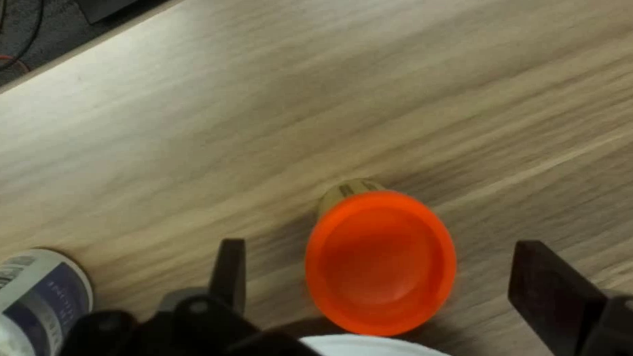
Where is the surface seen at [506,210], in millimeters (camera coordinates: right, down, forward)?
(83, 15, 225)

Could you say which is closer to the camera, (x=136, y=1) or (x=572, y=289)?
(x=572, y=289)

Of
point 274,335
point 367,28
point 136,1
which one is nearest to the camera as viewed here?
point 274,335

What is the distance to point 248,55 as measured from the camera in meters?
0.204

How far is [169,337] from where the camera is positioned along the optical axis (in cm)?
10.9

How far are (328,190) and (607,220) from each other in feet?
0.409

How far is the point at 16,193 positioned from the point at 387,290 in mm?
163

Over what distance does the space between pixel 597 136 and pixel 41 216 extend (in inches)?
9.56

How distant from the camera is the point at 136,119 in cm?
20.7

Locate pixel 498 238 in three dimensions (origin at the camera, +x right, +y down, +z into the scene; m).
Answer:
(0.081, 0.027, 0.228)

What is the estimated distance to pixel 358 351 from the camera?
21.1cm

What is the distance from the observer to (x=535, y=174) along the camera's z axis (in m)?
0.222

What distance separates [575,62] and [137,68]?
0.180 m

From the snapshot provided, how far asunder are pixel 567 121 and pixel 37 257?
0.758 feet

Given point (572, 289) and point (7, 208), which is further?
point (7, 208)

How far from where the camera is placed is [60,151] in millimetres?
208

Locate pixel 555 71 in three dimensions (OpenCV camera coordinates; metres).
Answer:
(0.098, -0.044, 0.213)

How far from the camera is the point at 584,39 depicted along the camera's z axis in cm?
21.0

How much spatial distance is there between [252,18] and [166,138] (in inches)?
2.42

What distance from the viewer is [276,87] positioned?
207 mm

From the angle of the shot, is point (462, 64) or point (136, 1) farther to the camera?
point (136, 1)

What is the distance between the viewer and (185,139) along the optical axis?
21.0 cm

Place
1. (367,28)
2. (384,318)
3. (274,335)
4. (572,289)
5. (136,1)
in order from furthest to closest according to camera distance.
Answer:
(136,1)
(367,28)
(384,318)
(572,289)
(274,335)
